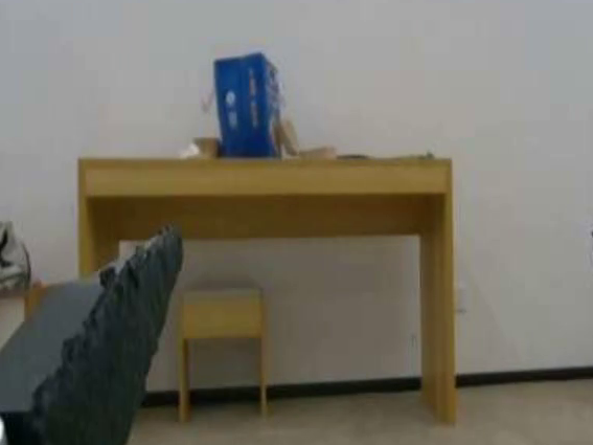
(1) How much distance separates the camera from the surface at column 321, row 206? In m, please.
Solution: 2.284 meters.
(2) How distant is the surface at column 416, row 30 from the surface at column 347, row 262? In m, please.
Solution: 0.900 meters.
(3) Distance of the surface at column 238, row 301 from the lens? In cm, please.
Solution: 212.4 centimeters.
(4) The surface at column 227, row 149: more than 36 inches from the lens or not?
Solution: Yes.
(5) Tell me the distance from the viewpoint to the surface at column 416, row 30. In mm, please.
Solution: 2432 millimeters.
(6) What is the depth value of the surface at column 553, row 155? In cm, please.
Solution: 241.9 centimeters.
